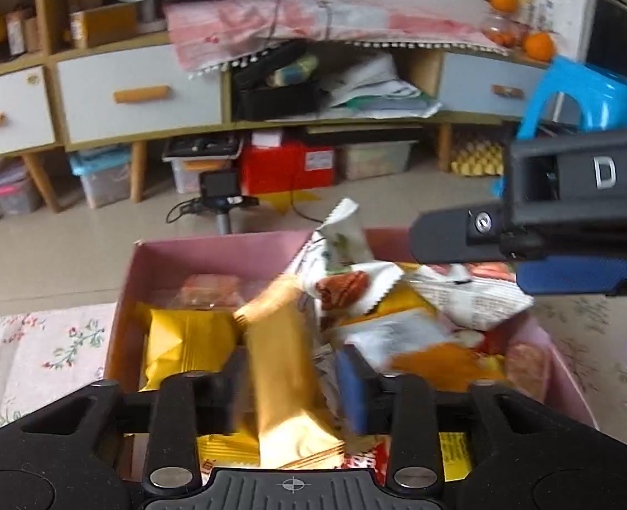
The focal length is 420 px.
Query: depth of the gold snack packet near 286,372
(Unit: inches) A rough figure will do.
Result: 7
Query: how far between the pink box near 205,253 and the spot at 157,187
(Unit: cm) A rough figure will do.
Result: 83
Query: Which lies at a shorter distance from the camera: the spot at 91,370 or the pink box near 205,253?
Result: spot at 91,370
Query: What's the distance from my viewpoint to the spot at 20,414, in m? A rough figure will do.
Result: 0.20
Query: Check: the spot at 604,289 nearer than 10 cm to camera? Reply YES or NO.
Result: NO.
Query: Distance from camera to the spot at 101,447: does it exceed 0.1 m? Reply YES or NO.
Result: NO.
